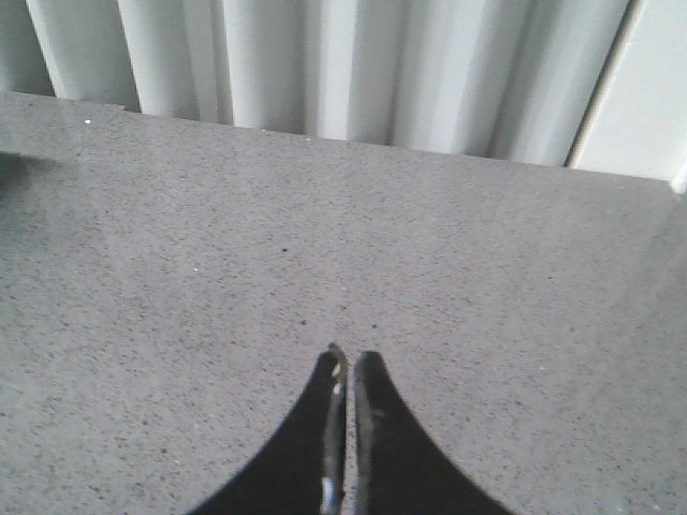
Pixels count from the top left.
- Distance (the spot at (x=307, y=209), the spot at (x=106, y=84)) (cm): 35.0
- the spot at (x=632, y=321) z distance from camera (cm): 46.3
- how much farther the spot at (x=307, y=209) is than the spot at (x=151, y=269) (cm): 7.8
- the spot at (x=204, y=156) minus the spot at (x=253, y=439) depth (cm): 25.6
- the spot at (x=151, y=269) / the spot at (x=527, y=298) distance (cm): 34.0
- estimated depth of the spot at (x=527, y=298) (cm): 47.6
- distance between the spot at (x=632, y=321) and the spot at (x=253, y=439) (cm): 33.6
